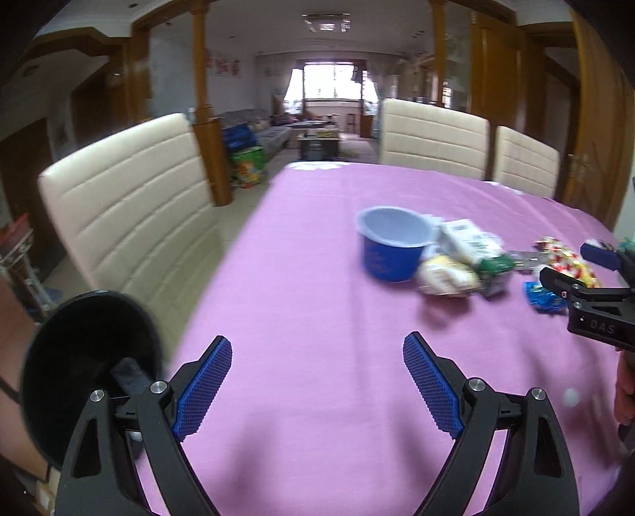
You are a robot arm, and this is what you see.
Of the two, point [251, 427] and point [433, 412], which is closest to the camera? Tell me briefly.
Point [433, 412] is in front.
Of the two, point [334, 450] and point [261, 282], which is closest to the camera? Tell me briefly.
Point [334, 450] is in front.
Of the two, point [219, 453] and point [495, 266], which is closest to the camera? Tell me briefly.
Point [219, 453] is in front.
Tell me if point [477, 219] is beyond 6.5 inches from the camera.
yes
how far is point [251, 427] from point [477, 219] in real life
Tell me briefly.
My estimate is 18.2 inches.
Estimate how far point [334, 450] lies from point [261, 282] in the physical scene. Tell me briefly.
Just about 7.2 inches.
